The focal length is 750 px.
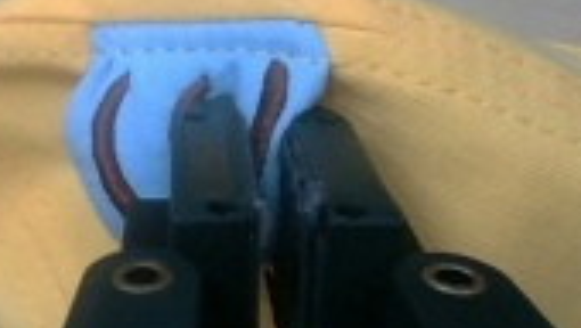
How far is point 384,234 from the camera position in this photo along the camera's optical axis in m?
0.079

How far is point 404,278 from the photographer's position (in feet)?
0.246

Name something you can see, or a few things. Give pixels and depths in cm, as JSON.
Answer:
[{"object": "yellow cap", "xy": [548, 182], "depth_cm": 12.5}]

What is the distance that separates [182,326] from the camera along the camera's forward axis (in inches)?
2.58

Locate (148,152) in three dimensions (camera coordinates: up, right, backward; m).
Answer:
(0.002, -0.022, -0.114)

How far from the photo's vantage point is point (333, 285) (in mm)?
81

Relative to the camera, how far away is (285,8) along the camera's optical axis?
0.117 metres

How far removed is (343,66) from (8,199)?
0.067 metres

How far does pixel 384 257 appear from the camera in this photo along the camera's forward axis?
8.0 centimetres

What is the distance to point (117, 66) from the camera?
4.60 inches

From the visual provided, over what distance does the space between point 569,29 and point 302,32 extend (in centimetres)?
31.3

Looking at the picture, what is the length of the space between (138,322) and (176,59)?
0.059 meters

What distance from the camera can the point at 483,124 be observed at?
12.1 cm

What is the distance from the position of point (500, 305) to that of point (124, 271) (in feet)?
0.116

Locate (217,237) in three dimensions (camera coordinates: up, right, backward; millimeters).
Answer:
(-8, -8, -78)
